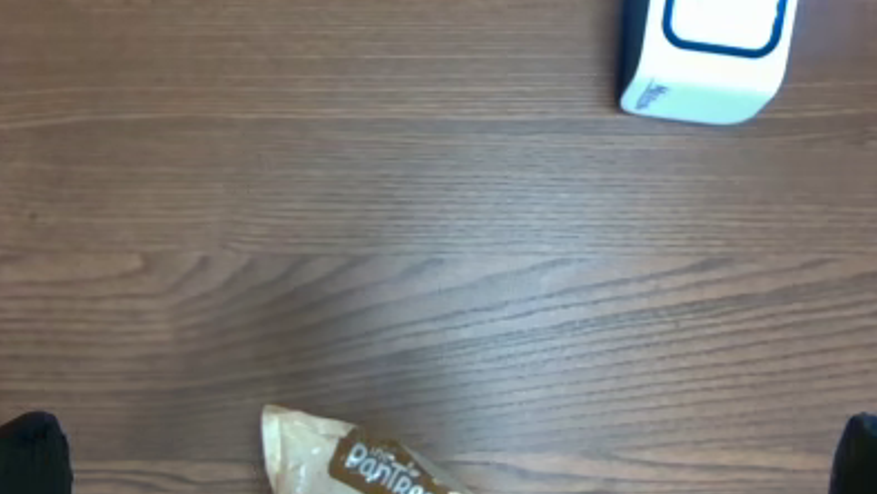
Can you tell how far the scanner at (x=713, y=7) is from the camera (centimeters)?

42.7

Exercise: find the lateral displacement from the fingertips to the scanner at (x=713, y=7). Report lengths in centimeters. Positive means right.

+16.2

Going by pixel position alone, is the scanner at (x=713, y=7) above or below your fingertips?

above

